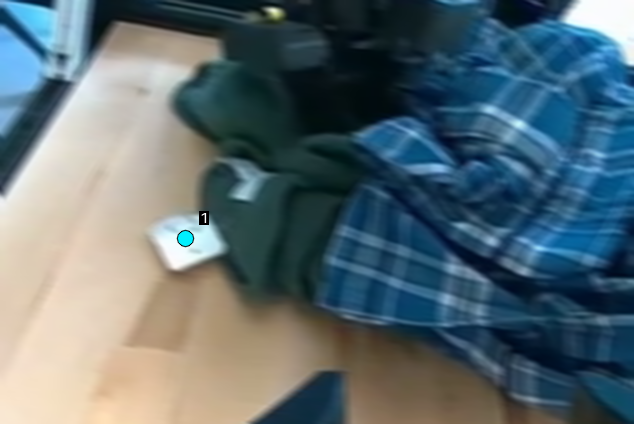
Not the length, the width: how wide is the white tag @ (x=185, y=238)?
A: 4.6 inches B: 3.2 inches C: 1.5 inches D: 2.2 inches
C
